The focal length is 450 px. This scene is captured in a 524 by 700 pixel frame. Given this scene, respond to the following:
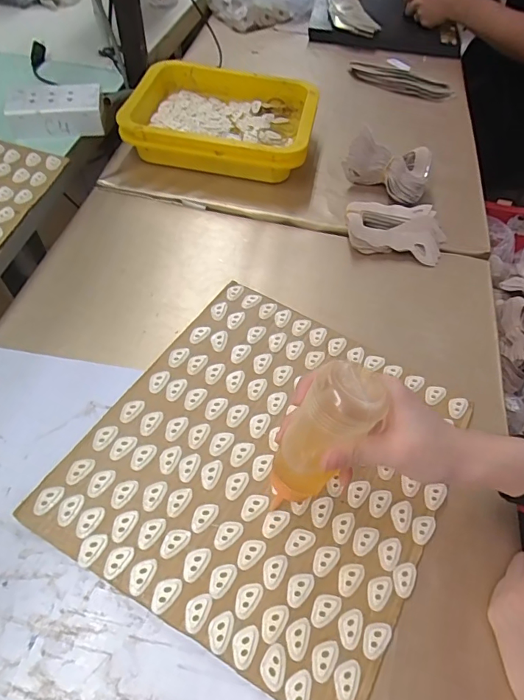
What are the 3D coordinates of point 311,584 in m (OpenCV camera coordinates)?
(0.037, 0.177, 0.338)

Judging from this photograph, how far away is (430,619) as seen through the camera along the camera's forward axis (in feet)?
1.09

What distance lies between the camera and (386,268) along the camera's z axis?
0.54 meters

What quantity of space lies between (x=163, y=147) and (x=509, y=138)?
85.4 centimetres

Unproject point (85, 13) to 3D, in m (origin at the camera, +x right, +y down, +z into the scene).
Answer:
(-0.327, -0.624, 0.832)

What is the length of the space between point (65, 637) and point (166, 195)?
493 mm

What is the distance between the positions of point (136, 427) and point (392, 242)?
36.8 cm

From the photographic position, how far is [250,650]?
311mm

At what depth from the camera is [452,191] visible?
639mm

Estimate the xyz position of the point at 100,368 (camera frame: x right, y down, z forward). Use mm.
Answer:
(-159, 18, 442)

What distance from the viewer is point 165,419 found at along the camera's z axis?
40.8 centimetres

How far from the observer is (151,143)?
59.2 centimetres

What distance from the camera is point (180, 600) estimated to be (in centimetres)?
32.6

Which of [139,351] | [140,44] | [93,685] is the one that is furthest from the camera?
[140,44]

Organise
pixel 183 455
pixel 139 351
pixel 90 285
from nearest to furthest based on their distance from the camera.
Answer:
pixel 183 455, pixel 139 351, pixel 90 285

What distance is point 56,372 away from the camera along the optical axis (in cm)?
43.5

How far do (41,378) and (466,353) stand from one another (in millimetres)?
432

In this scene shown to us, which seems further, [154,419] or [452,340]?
[452,340]

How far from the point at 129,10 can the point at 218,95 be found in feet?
0.53

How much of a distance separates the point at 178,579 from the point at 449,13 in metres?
1.10

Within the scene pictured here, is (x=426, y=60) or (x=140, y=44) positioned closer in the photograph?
(x=140, y=44)

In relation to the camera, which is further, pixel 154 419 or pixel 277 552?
pixel 154 419

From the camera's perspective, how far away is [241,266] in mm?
534
